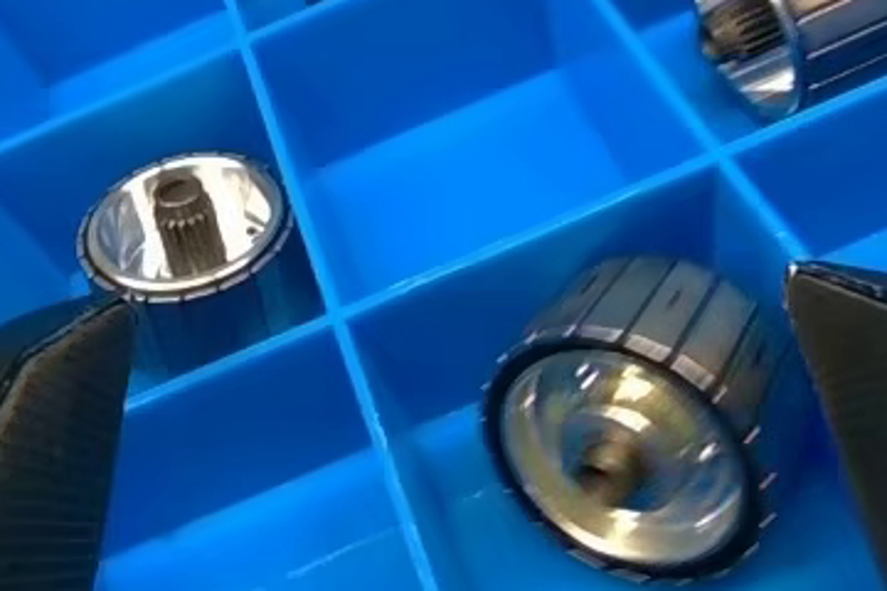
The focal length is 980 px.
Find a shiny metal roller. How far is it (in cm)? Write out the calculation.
Pixel: (646, 407)
Opposite edges: (537, 316), (768, 520)
Apparent size = √((768 − 537)² + (520 − 316)²) = 308 px
Physical size ≈ 3.6 cm
Depth = focal length × physical size ÷ apparent size = 980 × 3.6 ÷ 308 = 11.5 cm
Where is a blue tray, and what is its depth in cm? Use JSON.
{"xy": [324, 579], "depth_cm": 14.1}
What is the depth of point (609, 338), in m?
0.12
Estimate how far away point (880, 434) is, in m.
0.09
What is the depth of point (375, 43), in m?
0.17
